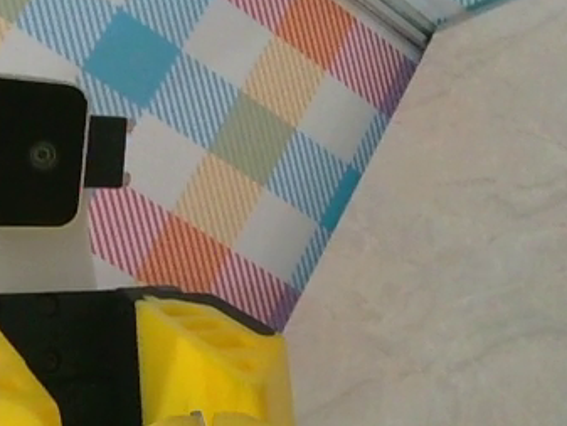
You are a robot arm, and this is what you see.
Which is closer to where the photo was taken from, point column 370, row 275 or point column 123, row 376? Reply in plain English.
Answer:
Of the two, point column 370, row 275 and point column 123, row 376, the one nearest the camera is point column 123, row 376.
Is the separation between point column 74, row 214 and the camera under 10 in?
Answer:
yes
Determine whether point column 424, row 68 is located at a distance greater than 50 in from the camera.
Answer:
no
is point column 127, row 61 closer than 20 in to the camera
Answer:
no
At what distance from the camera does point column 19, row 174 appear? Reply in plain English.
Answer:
From where the picture was taken, point column 19, row 174 is about 7.0 in away.
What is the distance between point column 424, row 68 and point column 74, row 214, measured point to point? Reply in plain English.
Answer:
distance from point column 424, row 68 to point column 74, row 214 is roughly 27.1 in
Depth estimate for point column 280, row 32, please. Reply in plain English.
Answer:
Along the camera's viewing axis, point column 280, row 32 is 33.1 in out.
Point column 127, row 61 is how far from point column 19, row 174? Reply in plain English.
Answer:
Between point column 19, row 174 and point column 127, row 61, the distance is 24.1 in.
